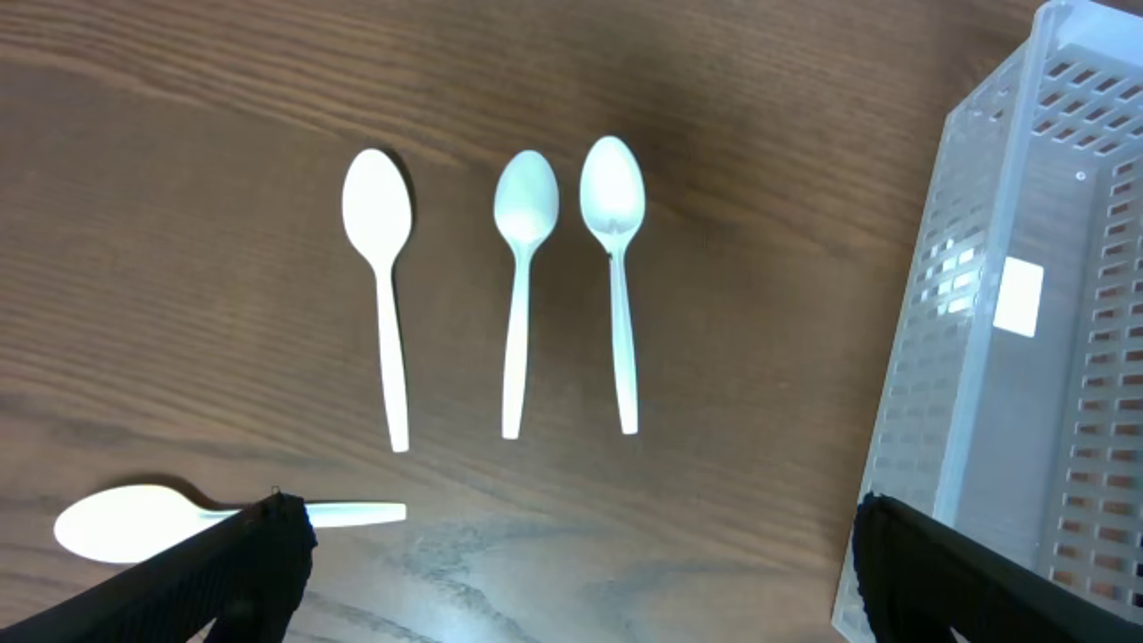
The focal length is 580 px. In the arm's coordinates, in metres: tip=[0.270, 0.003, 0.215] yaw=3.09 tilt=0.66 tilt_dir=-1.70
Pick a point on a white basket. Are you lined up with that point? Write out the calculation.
White basket: at (1006, 449)
Going straight down, the gripper lands at: (548, 465)
Offset right in the picture ≈ 0.261 m
Offset up in the picture ≈ 0.009 m
Picture right, in the arm's axes = (cos(yaw), sin(yaw)) = (cos(3.09), sin(3.09)) = (-0.999, 0.052)
Picture up, in the arm's axes = (-sin(yaw), cos(yaw)) = (-0.052, -0.999)
Move = offset right * picture right + offset up * picture up = 0.261 * (-0.999, 0.052) + 0.009 * (-0.052, -0.999) = (-0.261, 0.005) m
Target = tip + move = (0.270, 0.003) + (-0.261, 0.005) = (0.009, 0.008) m
Length of the move = sqrt((-0.261)^2 + 0.005^2) = 0.261 m
Lined up (within 0.02 m)? 0.261 >= 0.02, so no
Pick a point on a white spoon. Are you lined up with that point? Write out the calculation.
White spoon: at (375, 193)
Going straight down, the gripper lands at: (548, 465)
Offset right in the picture ≈ -0.101 m
Offset up in the picture ≈ 0.150 m
Picture right, in the arm's axes = (cos(yaw), sin(yaw)) = (cos(3.09), sin(3.09)) = (-0.999, 0.052)
Picture up, in the arm's axes = (-sin(yaw), cos(yaw)) = (-0.052, -0.999)
Move = offset right * picture right + offset up * picture up = -0.101 * (-0.999, 0.052) + 0.150 * (-0.052, -0.999) = (0.093, -0.155) m
Target = tip + move = (0.270, 0.003) + (0.093, -0.155) = (0.363, -0.152) m
Length of the move = sqrt(0.093^2 + (-0.155)^2) = 0.181 m
Lined up (within 0.02 m)? 0.181 >= 0.02, so no
